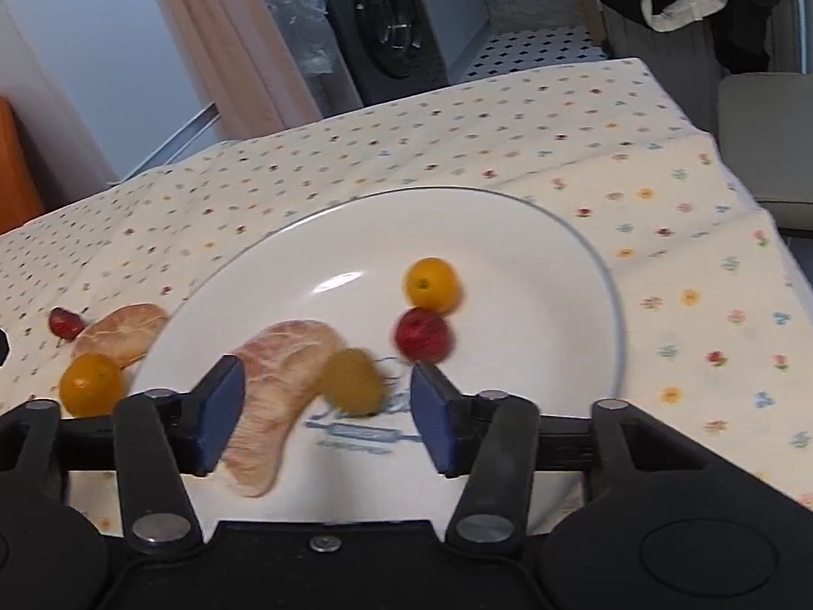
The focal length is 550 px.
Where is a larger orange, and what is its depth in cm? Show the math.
Position in the image: (429, 281)
Edge pixels: (405, 276), (461, 292)
Apparent size = sqrt((461 - 405)^2 + (292 - 276)^2) = 58 px
Real size: about 2.6 cm
Distance from the camera = focal length * real size / apparent size = 550 * 2.6 / 58 = 24.7 cm
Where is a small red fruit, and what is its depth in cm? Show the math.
Position in the image: (421, 331)
Edge pixels: (394, 333), (452, 337)
Apparent size = sqrt((452 - 394)^2 + (337 - 333)^2) = 58 px
Real size: about 2.4 cm
Distance from the camera = focal length * real size / apparent size = 550 * 2.4 / 58 = 22.8 cm
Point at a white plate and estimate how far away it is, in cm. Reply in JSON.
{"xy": [536, 321], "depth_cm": 20.7}
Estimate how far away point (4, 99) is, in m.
1.046
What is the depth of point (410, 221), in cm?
26.8
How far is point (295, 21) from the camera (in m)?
1.415
